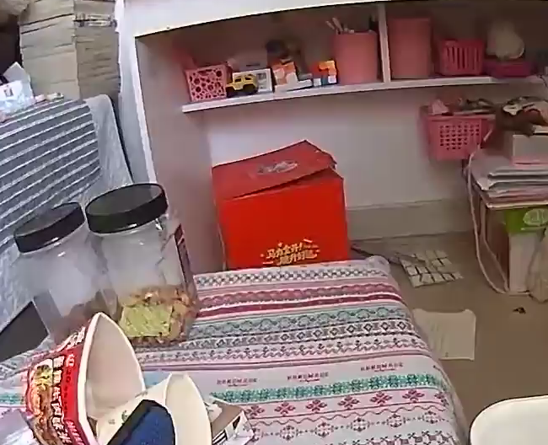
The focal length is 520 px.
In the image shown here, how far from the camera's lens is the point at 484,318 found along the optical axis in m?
0.960

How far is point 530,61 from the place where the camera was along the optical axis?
40.29 inches

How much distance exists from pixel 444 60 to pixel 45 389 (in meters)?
1.043

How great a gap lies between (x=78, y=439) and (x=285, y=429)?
17.2cm

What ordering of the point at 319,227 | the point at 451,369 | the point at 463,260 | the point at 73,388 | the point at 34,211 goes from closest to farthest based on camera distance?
the point at 73,388
the point at 451,369
the point at 34,211
the point at 319,227
the point at 463,260

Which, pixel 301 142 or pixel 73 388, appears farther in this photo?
pixel 301 142

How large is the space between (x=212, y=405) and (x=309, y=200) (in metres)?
0.657

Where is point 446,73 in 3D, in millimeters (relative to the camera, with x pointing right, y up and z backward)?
(380, 346, -1108)

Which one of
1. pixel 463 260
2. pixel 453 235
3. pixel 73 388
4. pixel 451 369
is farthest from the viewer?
pixel 453 235

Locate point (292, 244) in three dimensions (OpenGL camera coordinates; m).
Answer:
(0.038, -0.045, -1.055)

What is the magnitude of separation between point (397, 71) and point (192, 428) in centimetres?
96.2

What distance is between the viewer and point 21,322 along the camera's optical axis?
0.858 m

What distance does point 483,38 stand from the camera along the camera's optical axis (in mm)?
1091

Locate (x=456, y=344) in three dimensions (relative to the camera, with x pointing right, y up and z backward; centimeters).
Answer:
(33.3, -22.5, -89.9)

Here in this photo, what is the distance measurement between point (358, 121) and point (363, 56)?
228 millimetres

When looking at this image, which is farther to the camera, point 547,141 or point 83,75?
point 83,75

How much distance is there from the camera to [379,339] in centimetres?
50.6

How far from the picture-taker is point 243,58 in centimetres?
118.4

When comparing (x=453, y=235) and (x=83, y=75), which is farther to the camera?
(x=453, y=235)

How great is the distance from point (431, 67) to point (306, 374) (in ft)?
2.888

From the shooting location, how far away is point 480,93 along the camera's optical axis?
1.231 meters

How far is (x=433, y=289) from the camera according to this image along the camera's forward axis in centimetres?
110.1

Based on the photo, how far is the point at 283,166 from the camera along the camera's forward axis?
1.142 meters
